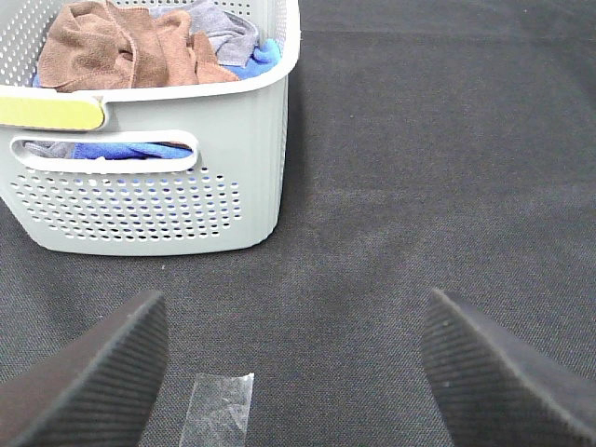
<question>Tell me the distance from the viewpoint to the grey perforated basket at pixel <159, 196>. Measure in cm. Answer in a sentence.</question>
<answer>In camera coordinates, the grey perforated basket at pixel <159, 196> has a depth of 35.4 cm.</answer>
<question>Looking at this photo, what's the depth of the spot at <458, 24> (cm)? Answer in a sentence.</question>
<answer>The spot at <458, 24> lies at roughly 72.5 cm from the camera.</answer>
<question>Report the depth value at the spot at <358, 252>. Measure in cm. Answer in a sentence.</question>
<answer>The camera's distance to the spot at <358, 252> comes out to 43.7 cm.</answer>
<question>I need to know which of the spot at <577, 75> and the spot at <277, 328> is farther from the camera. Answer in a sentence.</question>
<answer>Checking the spot at <577, 75> against the spot at <277, 328>, the farther from the camera turns out to be the spot at <577, 75>.</answer>
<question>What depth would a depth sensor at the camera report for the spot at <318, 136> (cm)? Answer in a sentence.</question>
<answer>The distance between the lens and the spot at <318, 136> is 54.5 cm.</answer>
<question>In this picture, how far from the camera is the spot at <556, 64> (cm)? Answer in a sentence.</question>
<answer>Measured from the camera, the spot at <556, 64> is 65.8 cm away.</answer>
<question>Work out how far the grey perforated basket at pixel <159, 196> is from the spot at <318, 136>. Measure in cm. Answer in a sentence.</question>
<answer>The actual distance between the grey perforated basket at pixel <159, 196> and the spot at <318, 136> is close to 24.4 cm.</answer>
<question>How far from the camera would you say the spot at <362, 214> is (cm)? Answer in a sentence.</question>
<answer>The spot at <362, 214> has a depth from the camera of 46.8 cm.</answer>
